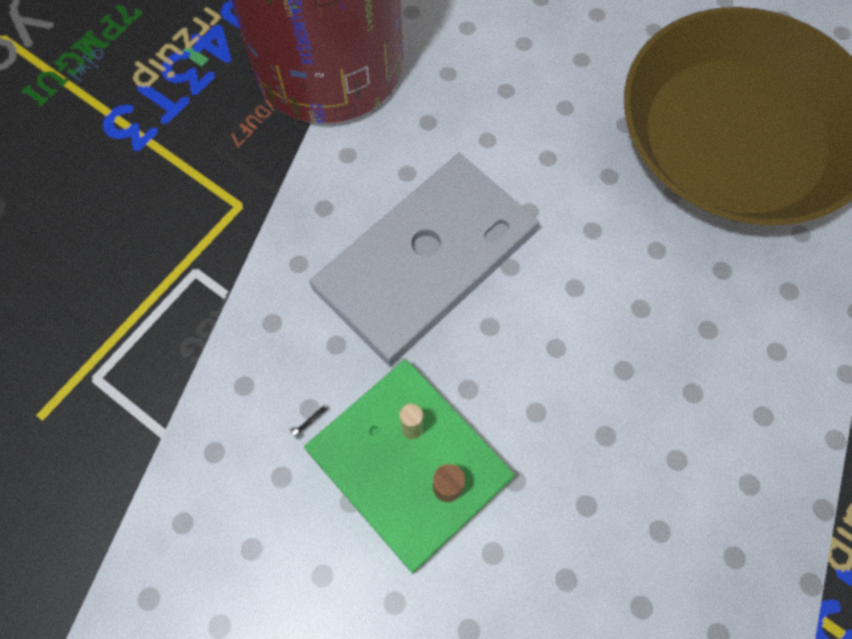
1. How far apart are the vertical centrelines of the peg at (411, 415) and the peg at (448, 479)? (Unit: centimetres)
2.7 centimeters
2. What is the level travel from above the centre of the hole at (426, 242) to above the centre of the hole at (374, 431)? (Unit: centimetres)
8.8 centimeters
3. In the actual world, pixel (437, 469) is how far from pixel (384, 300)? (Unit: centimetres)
8.2 centimeters
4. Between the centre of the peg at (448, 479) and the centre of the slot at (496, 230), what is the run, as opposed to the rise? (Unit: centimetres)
11.5 centimeters
